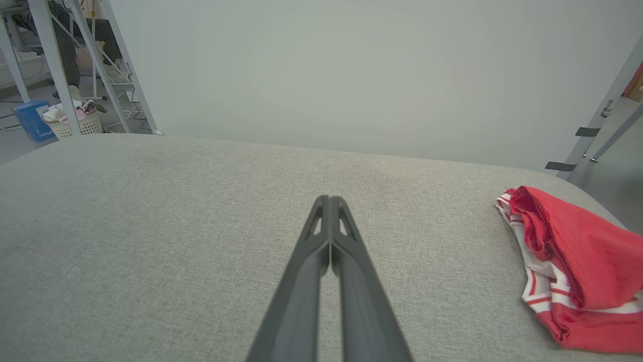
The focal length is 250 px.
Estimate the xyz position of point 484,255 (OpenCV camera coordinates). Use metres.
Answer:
(0.178, 0.081, 0.261)

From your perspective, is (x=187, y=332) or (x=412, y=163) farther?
(x=412, y=163)

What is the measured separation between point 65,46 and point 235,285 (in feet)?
9.001

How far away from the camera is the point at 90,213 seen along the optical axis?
311mm

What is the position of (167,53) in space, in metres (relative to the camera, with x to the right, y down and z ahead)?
(-0.413, -0.347, 0.664)

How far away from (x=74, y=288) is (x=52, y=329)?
39mm

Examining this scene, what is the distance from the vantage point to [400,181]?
37.8 centimetres

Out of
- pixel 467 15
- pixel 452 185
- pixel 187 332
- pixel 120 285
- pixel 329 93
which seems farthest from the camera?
pixel 329 93

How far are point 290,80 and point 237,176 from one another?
349 millimetres

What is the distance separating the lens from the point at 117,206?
32.1cm

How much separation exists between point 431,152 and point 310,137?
324mm

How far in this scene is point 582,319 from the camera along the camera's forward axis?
0.641 ft

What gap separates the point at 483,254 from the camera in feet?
0.860

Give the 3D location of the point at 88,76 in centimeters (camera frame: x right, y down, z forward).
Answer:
(-195.4, -88.2, 201.7)

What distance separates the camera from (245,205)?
320mm

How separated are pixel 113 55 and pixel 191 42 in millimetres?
2317

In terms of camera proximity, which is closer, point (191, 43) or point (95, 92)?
point (191, 43)

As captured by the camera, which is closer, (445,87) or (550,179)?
(550,179)

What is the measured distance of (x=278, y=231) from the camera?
0.935ft

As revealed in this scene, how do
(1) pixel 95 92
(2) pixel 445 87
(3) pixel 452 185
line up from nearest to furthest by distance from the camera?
(3) pixel 452 185 → (2) pixel 445 87 → (1) pixel 95 92

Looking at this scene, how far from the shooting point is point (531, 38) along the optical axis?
18.09 inches

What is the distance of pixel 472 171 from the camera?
41.9 cm

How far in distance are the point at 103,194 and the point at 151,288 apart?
0.203 m
